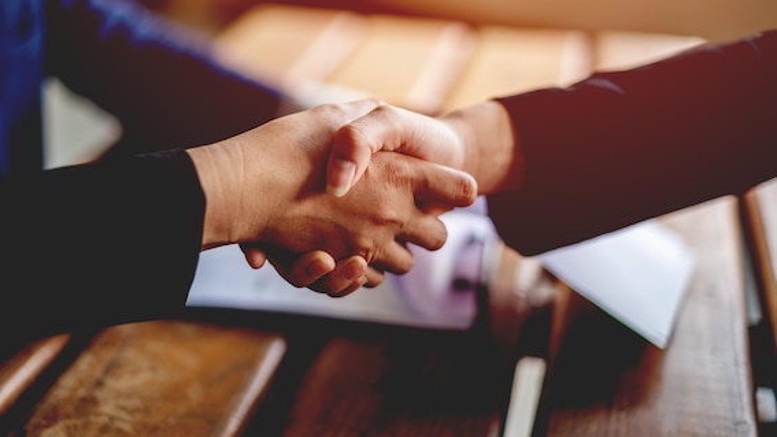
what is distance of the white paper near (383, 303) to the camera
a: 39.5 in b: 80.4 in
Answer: a
